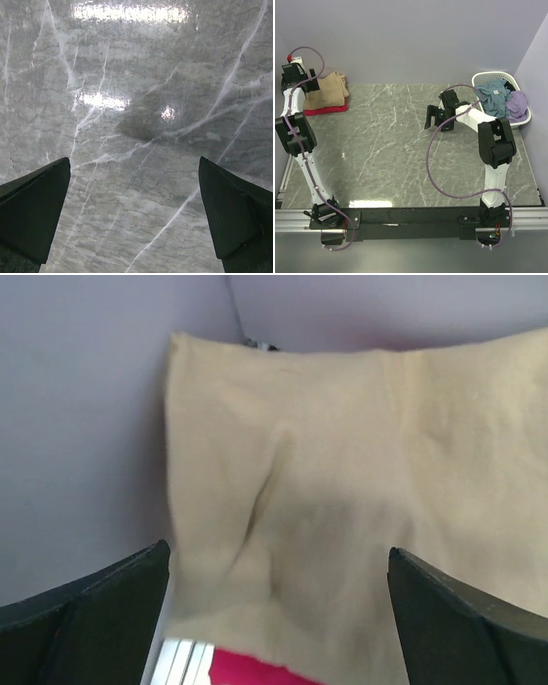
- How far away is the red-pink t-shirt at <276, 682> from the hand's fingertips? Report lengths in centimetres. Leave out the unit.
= 12.6
